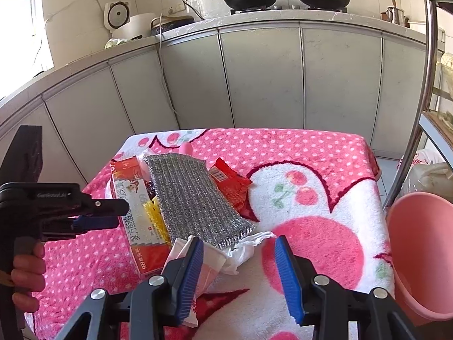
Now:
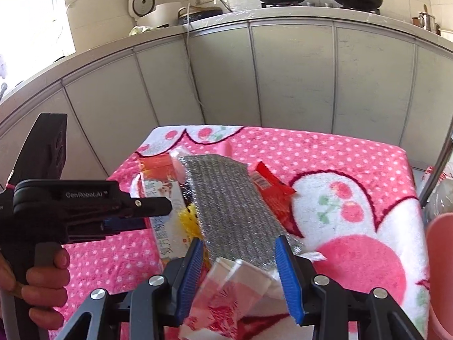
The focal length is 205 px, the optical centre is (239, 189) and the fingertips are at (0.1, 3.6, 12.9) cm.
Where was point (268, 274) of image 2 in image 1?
[223, 252]
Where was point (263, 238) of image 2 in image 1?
[216, 221]
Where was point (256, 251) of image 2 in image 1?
[211, 233]
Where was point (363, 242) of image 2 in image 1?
[318, 222]
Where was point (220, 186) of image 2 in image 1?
[178, 179]
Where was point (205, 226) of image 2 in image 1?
[165, 213]
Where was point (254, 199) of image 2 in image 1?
[209, 189]
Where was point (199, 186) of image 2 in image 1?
[160, 179]
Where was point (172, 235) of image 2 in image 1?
[139, 225]
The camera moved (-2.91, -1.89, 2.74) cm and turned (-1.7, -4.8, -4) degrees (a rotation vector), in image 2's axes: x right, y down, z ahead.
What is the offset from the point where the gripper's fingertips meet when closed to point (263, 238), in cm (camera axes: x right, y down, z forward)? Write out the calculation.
Same point in image 1: (216, 221)
Lens distortion: small
With the camera's turn undone = (216, 221) rotated by (1.7, 4.8, 4) degrees = (231, 214)
Disparity in x = 231 − 263 = -32 px
Pixels from centre = 231 − 239 = -8 px
Depth = (focal length × move right − pixels from centre × move ahead) ÷ disparity = (205 × (-2.91) − (-8) × 2.74) ÷ (-32) = (-596.55 − (-21.92)) ÷ (-32) = -574.63 ÷ (-32) = 18.0 cm
Right of the camera = (x − centre x) × depth ÷ focal length = (263 − 239) × 18.0 ÷ 205 = 2.1 cm
Down from the camera = (y − centre y) × depth ÷ focal length = (238 − 189) × 18.0 ÷ 205 = 4.3 cm
Offset = (right, down, depth) − fingertips = (2.1, 4.3, 18.0) − (0.1, 3.6, 12.9) = (2.0, 0.7, 5.1) cm
Would closing now pinch that exact spot? no
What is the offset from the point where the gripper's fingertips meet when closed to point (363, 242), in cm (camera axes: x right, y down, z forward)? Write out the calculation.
Same point in image 1: (318, 222)
Lens distortion: too large to triangulate
Estimated depth ≈ 18.9 cm
Right of the camera ≈ 13.7 cm
Down from the camera ≈ 5.8 cm
Offset = (right, down, depth) − fingertips = (13.7, 5.8, 18.9) − (0.1, 3.6, 12.9) = (13.6, 2.2, 6.0) cm
Would closing now pinch that exact spot? no
